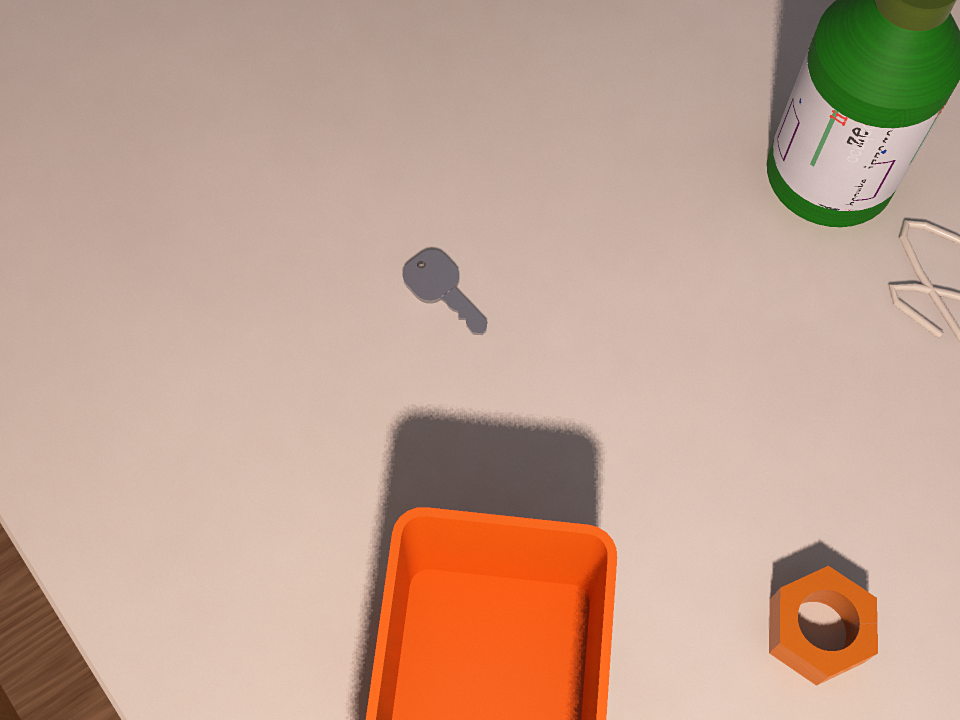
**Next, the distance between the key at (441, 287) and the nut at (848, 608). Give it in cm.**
22.4 centimetres

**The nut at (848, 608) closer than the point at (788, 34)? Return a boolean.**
true

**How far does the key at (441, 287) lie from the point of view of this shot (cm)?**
58.9 centimetres

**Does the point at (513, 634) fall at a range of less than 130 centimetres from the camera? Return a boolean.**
true

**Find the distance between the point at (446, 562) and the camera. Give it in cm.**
52.3 centimetres

